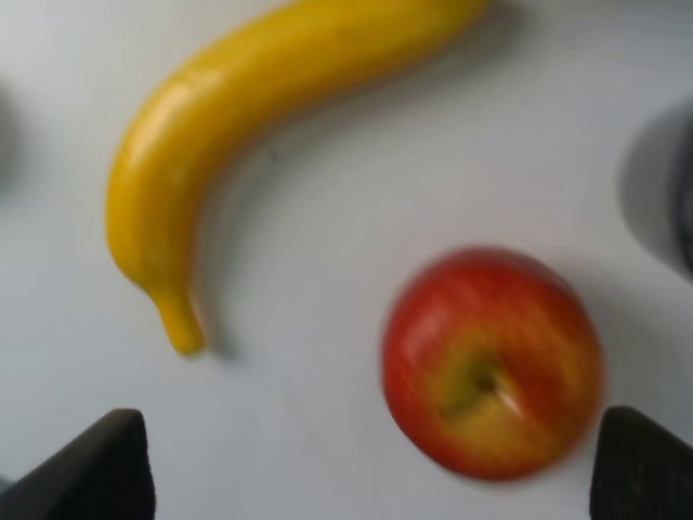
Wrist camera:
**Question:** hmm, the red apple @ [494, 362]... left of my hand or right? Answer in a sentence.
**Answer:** To bring the tool in line with the red apple @ [494, 362], nudge it right.

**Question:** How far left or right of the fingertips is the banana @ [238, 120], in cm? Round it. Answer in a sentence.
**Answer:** The left/right displacement of the banana @ [238, 120] relative to the tool tip is 5 cm left.

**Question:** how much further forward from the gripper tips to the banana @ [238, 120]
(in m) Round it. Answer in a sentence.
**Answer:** Along the tool axis, the banana @ [238, 120] sits beyond the tool tip by 0.17 m.

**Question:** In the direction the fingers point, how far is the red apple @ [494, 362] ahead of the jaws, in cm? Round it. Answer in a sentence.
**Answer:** For the fingertips to be even with the red apple @ [494, 362], the arm must advance 9 cm.

